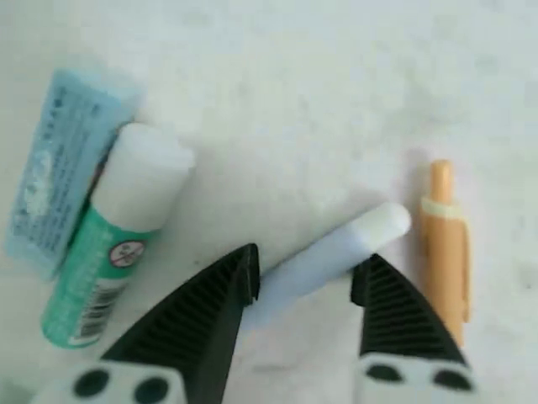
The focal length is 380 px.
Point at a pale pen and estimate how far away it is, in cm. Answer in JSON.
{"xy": [336, 247], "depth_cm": 11.4}
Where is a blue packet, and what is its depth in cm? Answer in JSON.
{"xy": [59, 168], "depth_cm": 9.1}
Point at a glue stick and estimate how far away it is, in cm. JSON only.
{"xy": [118, 228], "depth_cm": 9.6}
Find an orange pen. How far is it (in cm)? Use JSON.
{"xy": [445, 244], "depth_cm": 10.5}
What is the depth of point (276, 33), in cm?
9.4
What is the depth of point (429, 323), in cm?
9.5
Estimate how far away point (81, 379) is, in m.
0.072
